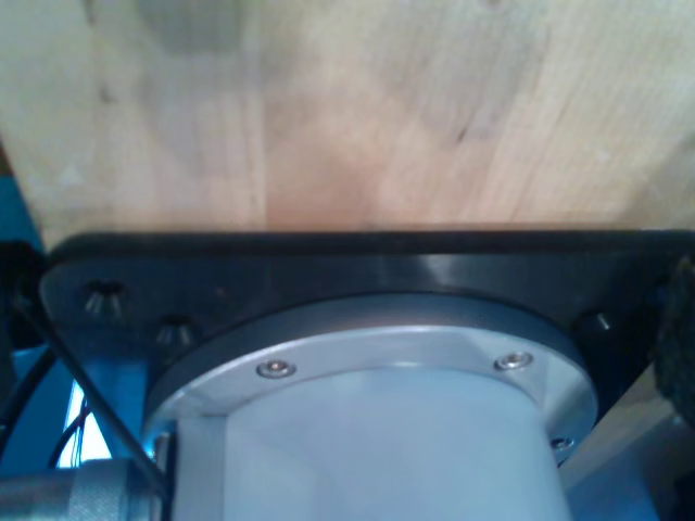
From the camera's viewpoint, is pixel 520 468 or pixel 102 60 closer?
pixel 102 60

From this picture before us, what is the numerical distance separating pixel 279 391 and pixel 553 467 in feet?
0.219

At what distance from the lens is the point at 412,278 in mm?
135

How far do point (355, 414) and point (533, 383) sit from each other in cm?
5.0

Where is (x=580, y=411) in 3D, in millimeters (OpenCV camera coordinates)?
(62, 39, 176)

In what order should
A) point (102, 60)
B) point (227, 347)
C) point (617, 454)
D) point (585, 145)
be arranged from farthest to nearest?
point (617, 454) > point (227, 347) > point (585, 145) > point (102, 60)

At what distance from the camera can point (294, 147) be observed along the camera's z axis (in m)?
0.111

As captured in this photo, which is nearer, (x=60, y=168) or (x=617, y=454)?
(x=60, y=168)

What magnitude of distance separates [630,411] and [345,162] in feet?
0.483

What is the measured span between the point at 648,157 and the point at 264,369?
0.087 meters

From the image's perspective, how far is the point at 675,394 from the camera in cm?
12.6

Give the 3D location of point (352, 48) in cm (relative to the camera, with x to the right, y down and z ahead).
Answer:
(0.1, -3.2, 9.7)

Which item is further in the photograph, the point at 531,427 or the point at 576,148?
the point at 531,427

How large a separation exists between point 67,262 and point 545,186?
90 mm

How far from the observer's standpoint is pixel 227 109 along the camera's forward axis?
10.3cm

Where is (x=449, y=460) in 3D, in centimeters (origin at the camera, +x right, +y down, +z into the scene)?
(2.1, 3.9, 13.2)

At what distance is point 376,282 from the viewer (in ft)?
0.441

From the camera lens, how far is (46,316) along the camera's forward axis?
0.135m

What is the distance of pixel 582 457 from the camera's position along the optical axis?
0.240 m

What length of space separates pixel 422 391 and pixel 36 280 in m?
0.083

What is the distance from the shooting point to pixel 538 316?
0.150 metres

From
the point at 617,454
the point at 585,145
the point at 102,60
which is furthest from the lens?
the point at 617,454

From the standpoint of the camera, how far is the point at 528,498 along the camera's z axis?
136 mm
